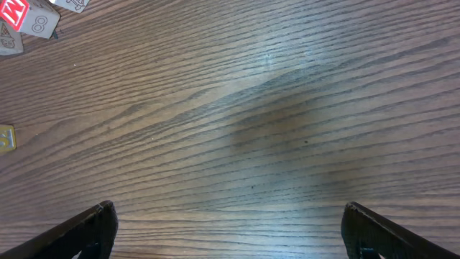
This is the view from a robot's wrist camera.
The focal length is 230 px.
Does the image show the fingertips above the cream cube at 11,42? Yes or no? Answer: No.
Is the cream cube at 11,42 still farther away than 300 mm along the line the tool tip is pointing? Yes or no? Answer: No.
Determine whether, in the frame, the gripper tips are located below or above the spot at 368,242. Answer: Above.
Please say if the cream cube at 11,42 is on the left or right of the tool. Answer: Left.
